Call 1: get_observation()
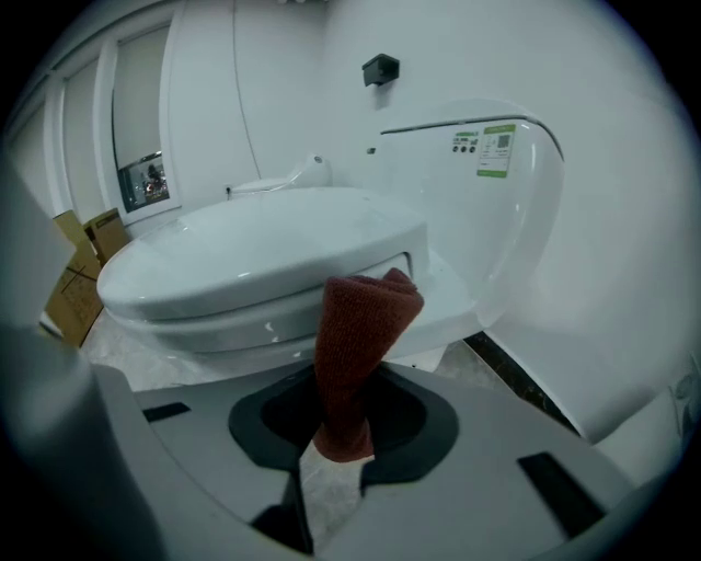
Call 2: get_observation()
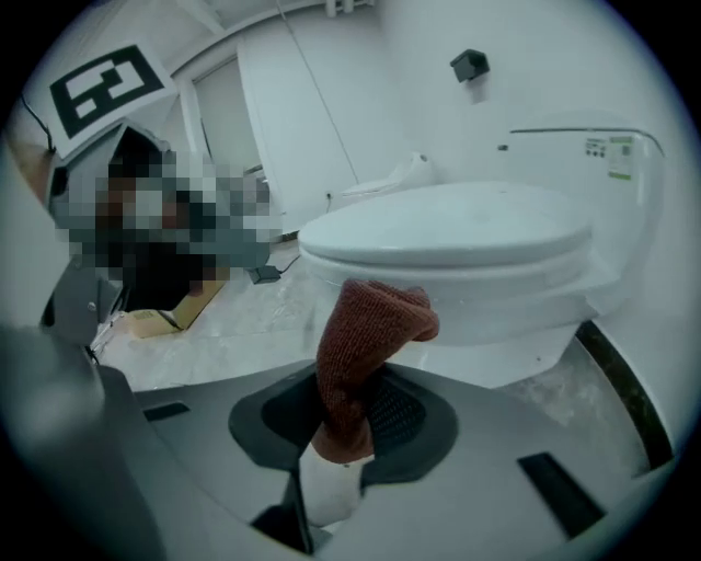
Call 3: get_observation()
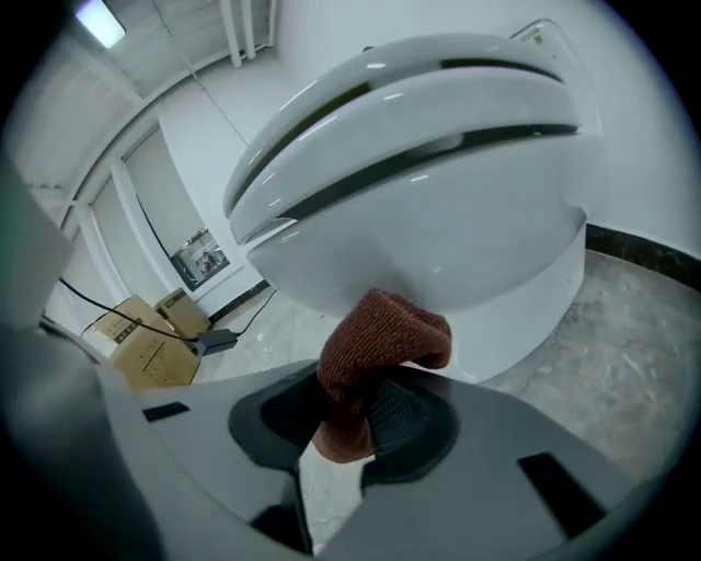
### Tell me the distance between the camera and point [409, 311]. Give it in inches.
3.0 inches.

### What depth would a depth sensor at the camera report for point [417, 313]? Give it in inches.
3.0 inches.

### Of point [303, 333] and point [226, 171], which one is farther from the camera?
Point [226, 171].

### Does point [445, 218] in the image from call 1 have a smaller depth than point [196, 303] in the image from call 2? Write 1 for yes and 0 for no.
1

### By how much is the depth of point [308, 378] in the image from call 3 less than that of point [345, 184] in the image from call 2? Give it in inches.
61.5 inches.

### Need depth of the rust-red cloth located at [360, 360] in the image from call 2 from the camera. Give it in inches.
3.1 inches.

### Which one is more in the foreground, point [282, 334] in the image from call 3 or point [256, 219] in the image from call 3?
Point [256, 219] in the image from call 3.

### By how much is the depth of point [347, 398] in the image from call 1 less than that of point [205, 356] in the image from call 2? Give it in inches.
20.5 inches.

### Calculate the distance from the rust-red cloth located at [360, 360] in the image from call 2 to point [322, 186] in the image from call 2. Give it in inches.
75.5 inches.

